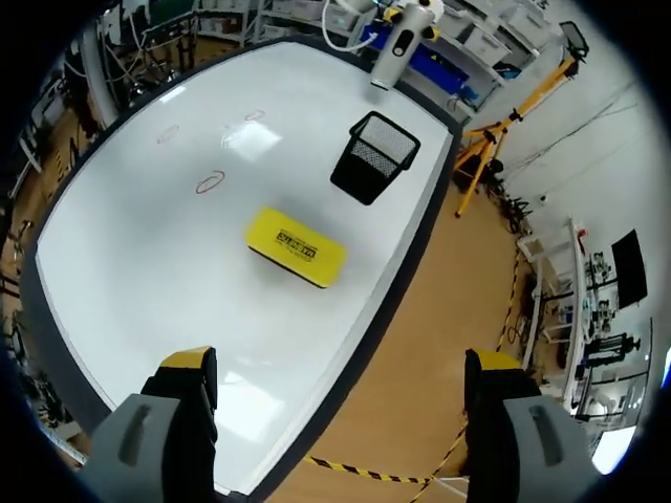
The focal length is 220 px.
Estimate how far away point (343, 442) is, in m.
0.853
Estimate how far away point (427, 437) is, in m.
0.977
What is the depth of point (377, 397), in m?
0.985
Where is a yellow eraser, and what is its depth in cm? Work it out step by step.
Position in the image: (276, 236)
Endpoints: (252, 223), (339, 271)
Apparent span = sqrt((339 - 252)**2 + (271 - 223)**2) = 99 px
Actual span ~ 11.0 cm
Depth = focal length * actual span / apparent span = 220 * 11.0 / 99 = 24.4 cm
